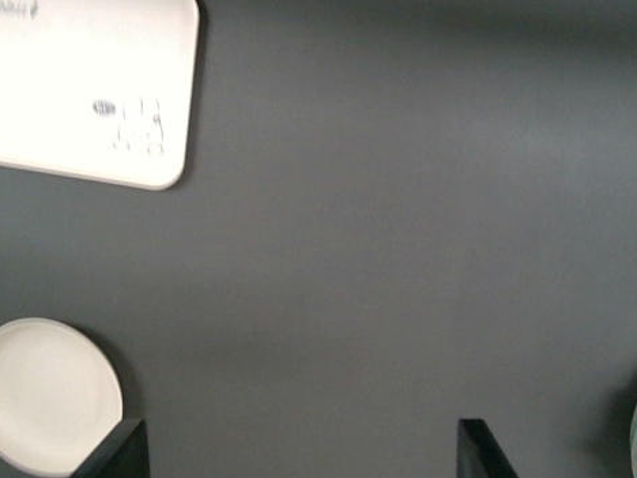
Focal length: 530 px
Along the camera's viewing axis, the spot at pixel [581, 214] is 22 inches out.
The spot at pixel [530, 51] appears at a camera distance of 21 inches.
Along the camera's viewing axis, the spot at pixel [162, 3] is 23 inches out.
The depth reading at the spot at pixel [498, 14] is 21 inches.
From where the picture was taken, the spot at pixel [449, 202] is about 22 inches away.
